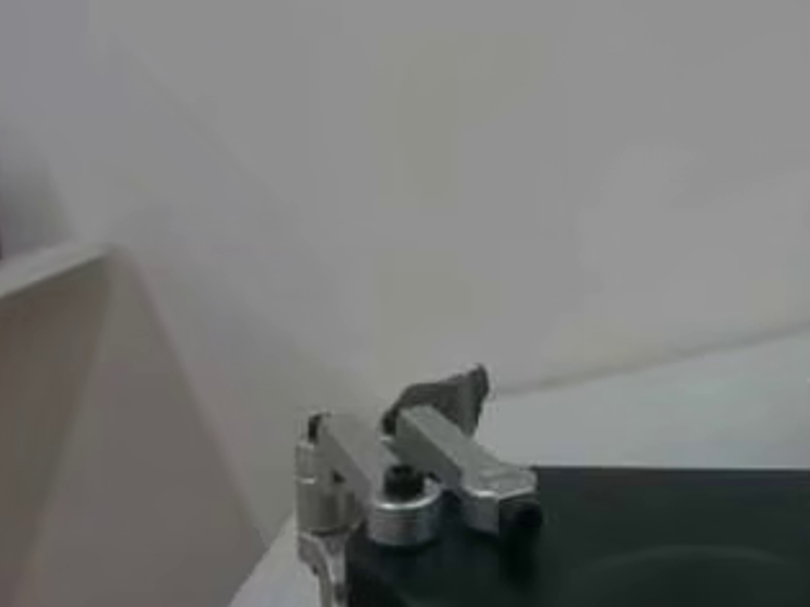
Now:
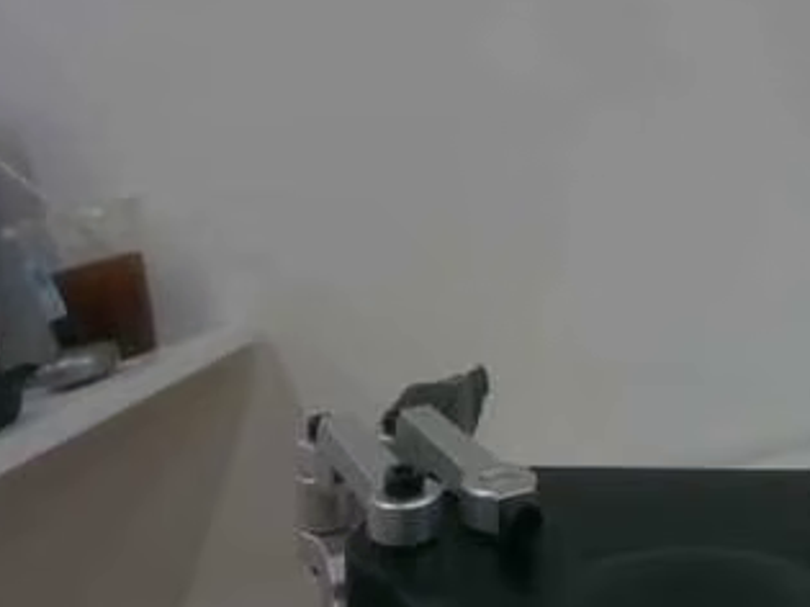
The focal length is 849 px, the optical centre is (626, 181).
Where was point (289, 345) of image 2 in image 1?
[144, 259]
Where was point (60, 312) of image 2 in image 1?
out of view
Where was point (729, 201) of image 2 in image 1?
[589, 124]
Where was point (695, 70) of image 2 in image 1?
out of view
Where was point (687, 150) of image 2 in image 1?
[549, 72]
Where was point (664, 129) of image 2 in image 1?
[527, 51]
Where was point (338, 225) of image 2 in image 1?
[194, 137]
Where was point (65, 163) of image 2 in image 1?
out of view
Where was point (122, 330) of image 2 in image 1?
out of view
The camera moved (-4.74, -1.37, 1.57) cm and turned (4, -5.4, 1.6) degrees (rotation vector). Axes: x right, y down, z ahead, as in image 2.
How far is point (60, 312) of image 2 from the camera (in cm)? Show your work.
In image 1: out of view, so can't triangulate
Depth by eye ≈ 64.8 cm
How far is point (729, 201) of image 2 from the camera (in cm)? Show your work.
In image 1: (589, 124)
Lens distortion: small
Without the rotation = (589, 124) rotated by (-4, 5.4, -1.6) degrees = (668, 183)
Parallax in x = 668 - 729 = -61 px
Pixels from centre = 668 - 626 = 42 px
Depth = (focal length · move right - pixels from centre · move ahead) / parallax = (849 · (-4.74) - 42 · 1.57) / (-61) = (-4024.26 - 65.94) / (-61) = -4090.2 / (-61) = 67.1 cm
